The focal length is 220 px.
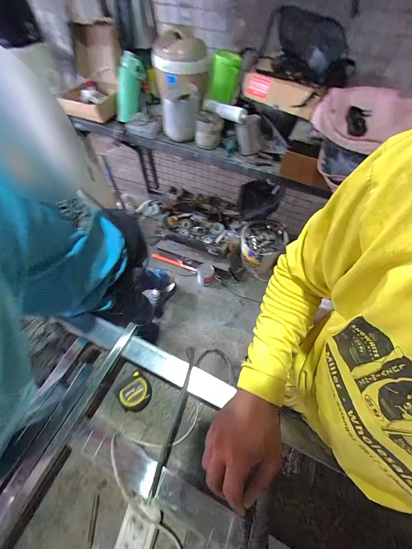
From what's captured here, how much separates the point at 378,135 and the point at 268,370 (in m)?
0.813

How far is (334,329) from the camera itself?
0.264 metres

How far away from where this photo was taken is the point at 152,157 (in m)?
1.582

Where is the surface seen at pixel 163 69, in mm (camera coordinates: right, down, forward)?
(-169, -809, 867)

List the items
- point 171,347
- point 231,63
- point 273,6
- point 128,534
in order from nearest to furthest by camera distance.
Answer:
point 128,534
point 273,6
point 231,63
point 171,347

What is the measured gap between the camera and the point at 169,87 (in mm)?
924

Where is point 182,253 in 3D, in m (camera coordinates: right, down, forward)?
(-0.158, -0.145, 1.497)

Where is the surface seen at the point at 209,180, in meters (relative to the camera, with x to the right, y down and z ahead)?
(0.027, -0.673, 1.572)

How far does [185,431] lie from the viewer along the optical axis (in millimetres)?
474

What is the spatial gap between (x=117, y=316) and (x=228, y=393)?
94.7 cm

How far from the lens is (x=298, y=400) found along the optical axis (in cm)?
41.2

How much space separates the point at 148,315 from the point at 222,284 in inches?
20.56

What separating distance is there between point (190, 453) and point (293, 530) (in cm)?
22.6

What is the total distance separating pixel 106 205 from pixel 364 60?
6.239ft

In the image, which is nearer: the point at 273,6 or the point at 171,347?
the point at 273,6

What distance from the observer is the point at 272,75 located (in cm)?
80.1

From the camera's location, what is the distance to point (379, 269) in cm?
19.3

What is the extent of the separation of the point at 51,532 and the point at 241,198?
58.79 inches

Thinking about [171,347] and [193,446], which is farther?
[171,347]

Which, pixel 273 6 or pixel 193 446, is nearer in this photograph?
pixel 193 446

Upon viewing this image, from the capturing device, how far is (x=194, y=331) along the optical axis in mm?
1334

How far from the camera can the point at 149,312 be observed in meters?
1.320

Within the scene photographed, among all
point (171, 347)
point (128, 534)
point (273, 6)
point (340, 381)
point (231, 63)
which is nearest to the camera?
point (340, 381)
